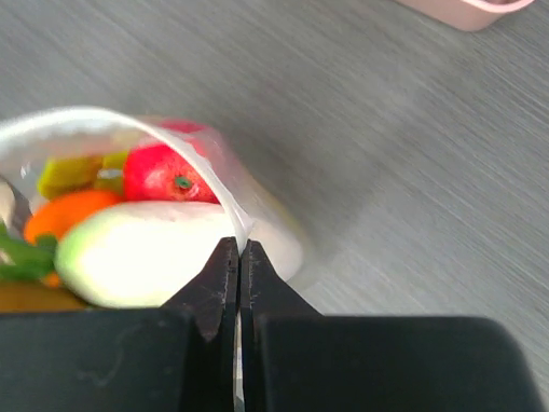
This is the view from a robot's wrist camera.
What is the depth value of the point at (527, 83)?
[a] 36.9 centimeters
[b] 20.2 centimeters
a
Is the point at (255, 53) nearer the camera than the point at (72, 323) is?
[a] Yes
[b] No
b
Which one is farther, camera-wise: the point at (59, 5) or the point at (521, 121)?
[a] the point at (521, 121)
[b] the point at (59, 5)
b
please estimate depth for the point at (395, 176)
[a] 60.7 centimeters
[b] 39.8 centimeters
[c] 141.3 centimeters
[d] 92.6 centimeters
b
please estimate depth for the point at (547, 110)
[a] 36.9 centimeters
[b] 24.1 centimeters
a
